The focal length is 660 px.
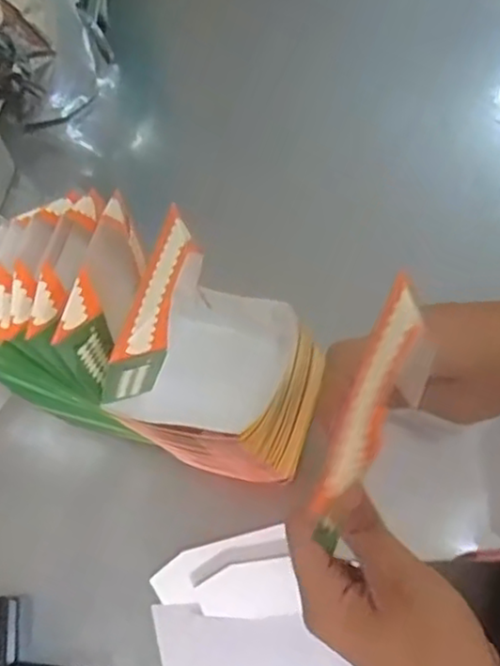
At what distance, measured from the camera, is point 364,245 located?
1251 millimetres

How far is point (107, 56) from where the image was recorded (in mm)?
718

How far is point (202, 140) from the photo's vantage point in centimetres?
106.6

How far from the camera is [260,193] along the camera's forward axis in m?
1.163

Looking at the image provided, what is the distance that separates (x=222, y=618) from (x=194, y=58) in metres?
0.761

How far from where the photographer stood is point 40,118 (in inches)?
28.33

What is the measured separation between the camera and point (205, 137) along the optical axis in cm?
106.4

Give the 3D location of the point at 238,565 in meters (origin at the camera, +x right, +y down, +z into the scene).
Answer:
(-0.009, 0.200, 0.552)

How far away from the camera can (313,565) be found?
319 millimetres

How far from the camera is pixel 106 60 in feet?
2.370

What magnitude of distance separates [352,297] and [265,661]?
0.853 m

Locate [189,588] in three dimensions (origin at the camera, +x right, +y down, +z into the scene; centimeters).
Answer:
(-5.0, 21.7, 54.6)

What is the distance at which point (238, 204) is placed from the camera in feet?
3.790

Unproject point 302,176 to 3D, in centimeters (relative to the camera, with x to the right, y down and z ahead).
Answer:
(9.3, -26.9, 117.0)
